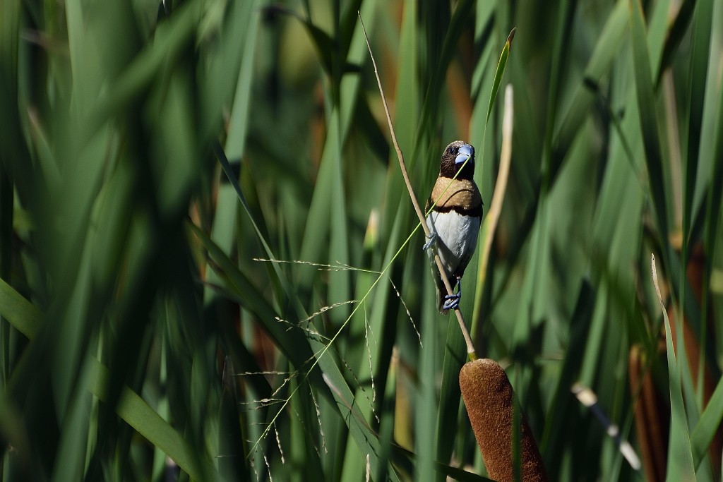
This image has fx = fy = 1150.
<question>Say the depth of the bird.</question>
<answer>662 millimetres.</answer>
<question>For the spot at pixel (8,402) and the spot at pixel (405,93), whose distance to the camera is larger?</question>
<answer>The spot at pixel (405,93).</answer>
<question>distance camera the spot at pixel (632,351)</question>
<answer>711 millimetres.</answer>
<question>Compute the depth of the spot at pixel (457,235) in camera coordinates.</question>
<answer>658 millimetres.</answer>
